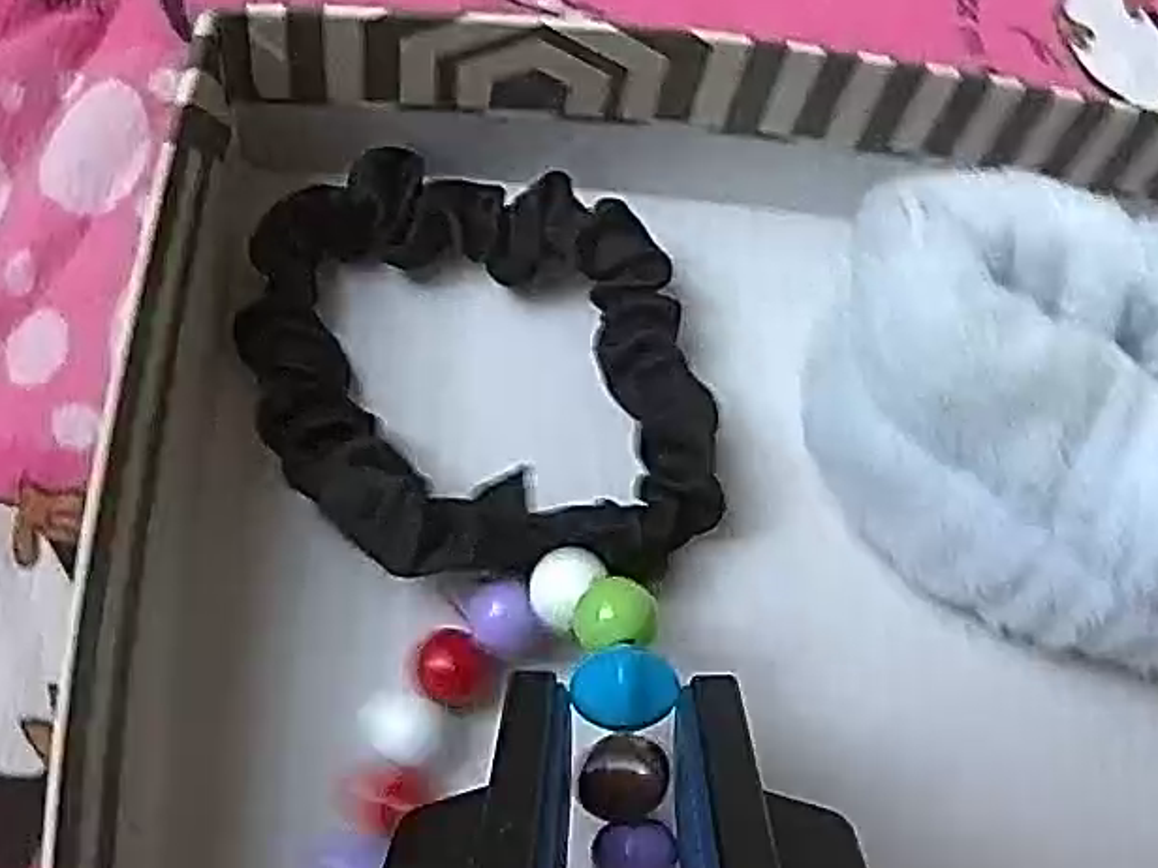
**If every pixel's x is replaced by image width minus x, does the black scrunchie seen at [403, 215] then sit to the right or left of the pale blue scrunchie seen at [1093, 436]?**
right

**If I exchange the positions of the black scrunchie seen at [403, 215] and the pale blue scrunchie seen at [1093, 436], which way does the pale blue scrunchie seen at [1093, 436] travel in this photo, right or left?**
left

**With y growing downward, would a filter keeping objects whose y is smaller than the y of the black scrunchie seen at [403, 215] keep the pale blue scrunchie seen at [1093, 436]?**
no

